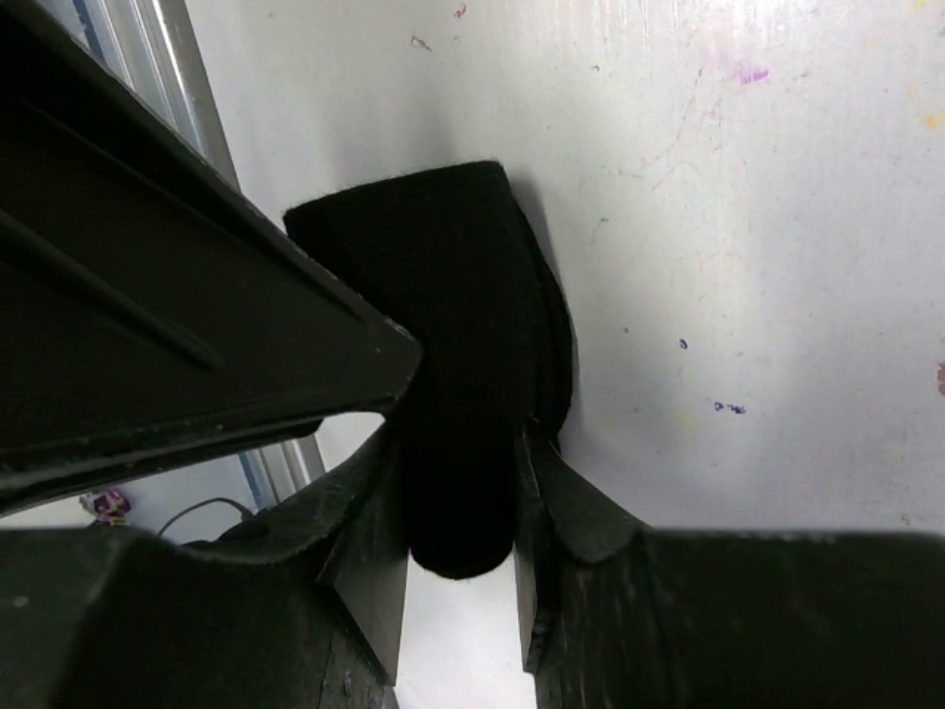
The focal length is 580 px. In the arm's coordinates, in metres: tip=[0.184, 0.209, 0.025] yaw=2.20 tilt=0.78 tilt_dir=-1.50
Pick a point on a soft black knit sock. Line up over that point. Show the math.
Soft black knit sock: at (434, 244)
Where the gripper would land: (510, 392)
Error right in the image ≈ 0.001 m
Error up in the image ≈ 0.050 m
Image right, in the arm's axes = (cos(yaw), sin(yaw)) = (cos(2.20), sin(2.20)) = (-0.589, 0.808)
Image up, in the arm's axes = (-sin(yaw), cos(yaw)) = (-0.808, -0.589)
Move = error right × image right + error up × image up = 0.001 × (-0.589, 0.808) + 0.050 × (-0.808, -0.589) = (-0.041, -0.029) m
Target = tip + move = (0.184, 0.209) + (-0.041, -0.029) = (0.143, 0.180) m
Distance to move = √((-0.041)² + (-0.029)²) = 0.050 m
Already lined up (within 0.02 m)? 0.050 ≥ 0.02, so no
